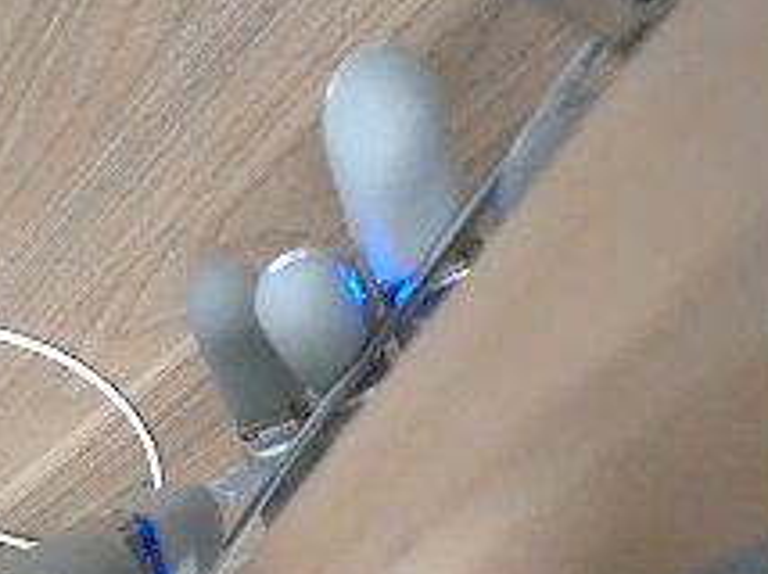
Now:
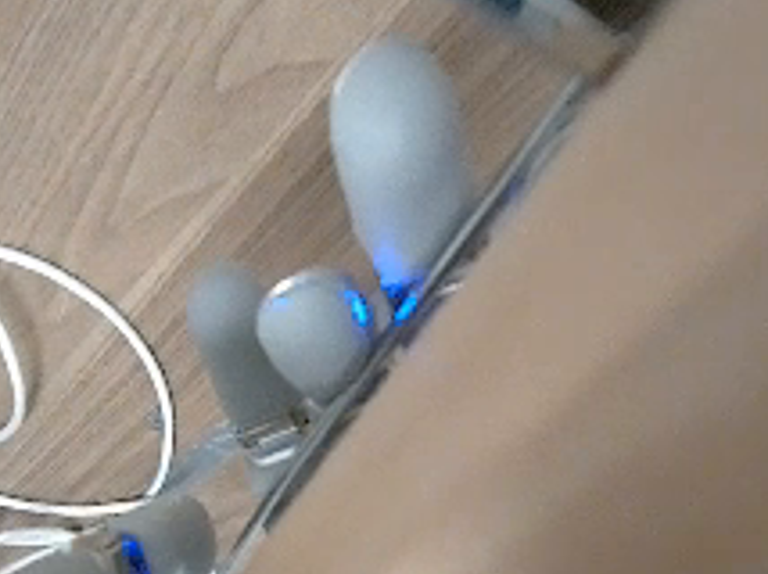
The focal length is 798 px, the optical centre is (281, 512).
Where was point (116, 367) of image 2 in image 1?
[116, 438]
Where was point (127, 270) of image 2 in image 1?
[133, 365]
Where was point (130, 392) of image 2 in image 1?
[127, 458]
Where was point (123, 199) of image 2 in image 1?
[136, 312]
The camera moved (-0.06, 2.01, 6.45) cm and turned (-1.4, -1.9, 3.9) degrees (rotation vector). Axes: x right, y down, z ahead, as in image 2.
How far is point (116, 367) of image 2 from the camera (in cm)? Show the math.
Same point in image 1: (116, 438)
Lens distortion: small, but non-square pixels can throw off triangulation
Depth by eye ≈ 36.9 cm
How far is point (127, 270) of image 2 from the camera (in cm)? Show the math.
Same point in image 1: (133, 365)
Lens distortion: small, but non-square pixels can throw off triangulation
Depth by eye ≈ 32.7 cm
